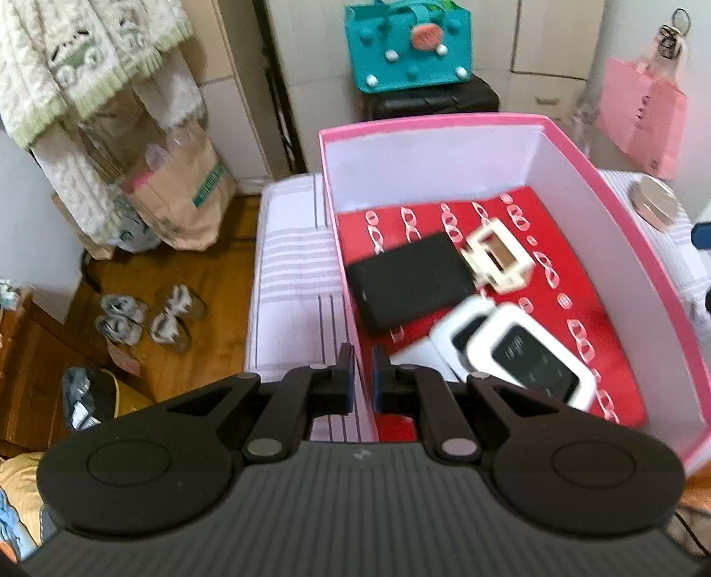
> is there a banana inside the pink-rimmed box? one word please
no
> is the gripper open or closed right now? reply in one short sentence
the gripper is nearly closed, with just a small gap between its fingers.
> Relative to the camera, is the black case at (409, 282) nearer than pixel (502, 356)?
No.
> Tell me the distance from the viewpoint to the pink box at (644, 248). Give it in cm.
16.7
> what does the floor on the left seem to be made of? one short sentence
it looks like it's made of wood.
